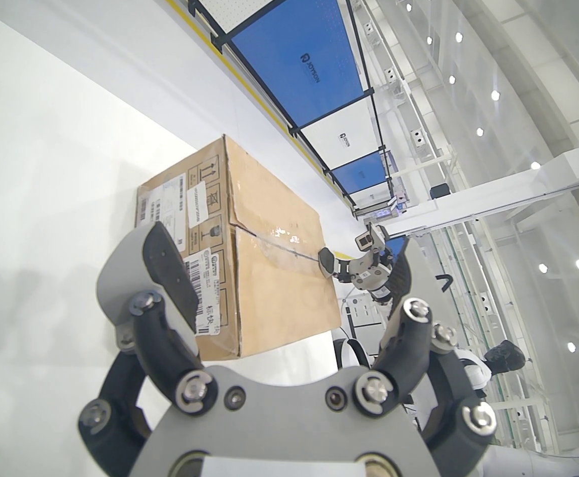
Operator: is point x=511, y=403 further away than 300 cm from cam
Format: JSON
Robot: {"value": true}
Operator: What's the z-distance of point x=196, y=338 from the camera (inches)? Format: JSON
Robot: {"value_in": 9.0}
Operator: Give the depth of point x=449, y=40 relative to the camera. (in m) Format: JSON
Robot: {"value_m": 5.209}
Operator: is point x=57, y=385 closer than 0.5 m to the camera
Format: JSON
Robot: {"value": true}
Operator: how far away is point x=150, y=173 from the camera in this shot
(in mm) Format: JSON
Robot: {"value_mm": 361}
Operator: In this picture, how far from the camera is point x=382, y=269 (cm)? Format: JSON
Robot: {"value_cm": 42.8}
